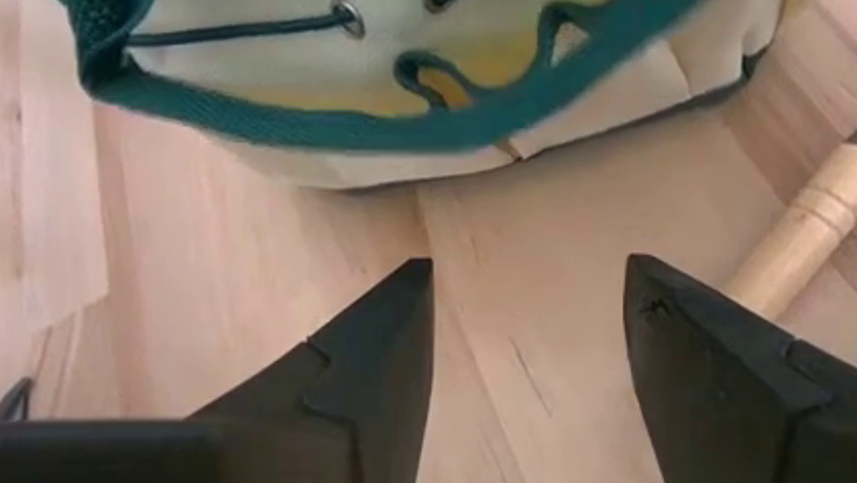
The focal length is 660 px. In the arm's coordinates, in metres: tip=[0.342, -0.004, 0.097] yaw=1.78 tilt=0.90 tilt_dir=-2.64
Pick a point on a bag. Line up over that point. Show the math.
Bag: pixel (438, 5)
Where the gripper would land: (626, 388)
Gap right in the image ≈ -0.022 m
Gap up in the image ≈ 0.071 m
Image right, in the arm's axes = (cos(yaw), sin(yaw)) = (cos(1.78), sin(1.78)) = (-0.208, 0.978)
Image up, in the arm's axes = (-sin(yaw), cos(yaw)) = (-0.978, -0.208)
Move = gap right × image right + gap up × image up = -0.022 × (-0.208, 0.978) + 0.071 × (-0.978, -0.208) = (-0.065, -0.036) m
New position = tip + move = (0.342, -0.004) + (-0.065, -0.036) = (0.277, -0.040) m
Distance to move = √((-0.065)² + (-0.036)²) = 0.074 m
Already lined up (within 0.02 m)? 0.074 ≥ 0.02, so no
